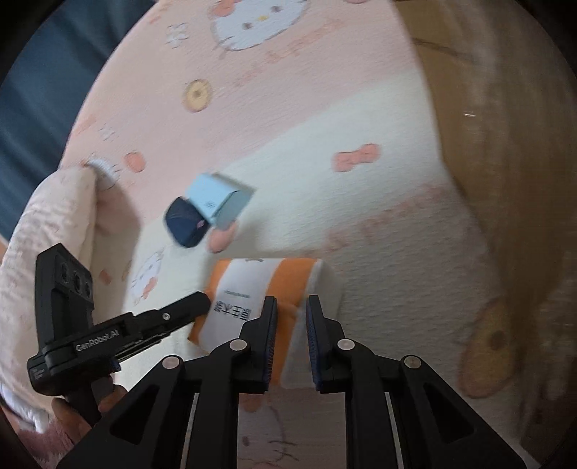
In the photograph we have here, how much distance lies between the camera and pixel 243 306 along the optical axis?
5.88 inches

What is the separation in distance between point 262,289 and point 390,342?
0.09m

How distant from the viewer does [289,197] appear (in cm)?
25.2

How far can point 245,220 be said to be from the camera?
28.0cm

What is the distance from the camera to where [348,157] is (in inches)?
9.02

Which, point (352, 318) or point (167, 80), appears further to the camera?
point (167, 80)

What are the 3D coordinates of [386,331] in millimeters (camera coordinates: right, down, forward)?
(65, 59, 128)

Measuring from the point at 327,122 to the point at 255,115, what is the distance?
147mm

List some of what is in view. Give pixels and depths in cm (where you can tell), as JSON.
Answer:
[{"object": "light blue box", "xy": [220, 200]}, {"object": "dark blue pouch", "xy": [186, 224], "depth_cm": 32.0}, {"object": "cardboard box wall", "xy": [505, 144]}]

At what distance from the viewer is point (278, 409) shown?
0.14 metres

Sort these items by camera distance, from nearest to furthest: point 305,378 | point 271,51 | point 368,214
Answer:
point 305,378
point 368,214
point 271,51

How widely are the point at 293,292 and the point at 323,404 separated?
0.09 meters

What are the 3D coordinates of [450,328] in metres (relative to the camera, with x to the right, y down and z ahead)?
(0.101, 0.054, 0.104)

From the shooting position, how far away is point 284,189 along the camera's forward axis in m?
0.26

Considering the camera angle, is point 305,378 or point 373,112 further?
point 373,112

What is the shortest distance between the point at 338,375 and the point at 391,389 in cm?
2.2

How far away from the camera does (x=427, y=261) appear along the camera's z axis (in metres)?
0.13

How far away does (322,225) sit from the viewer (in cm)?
20.5
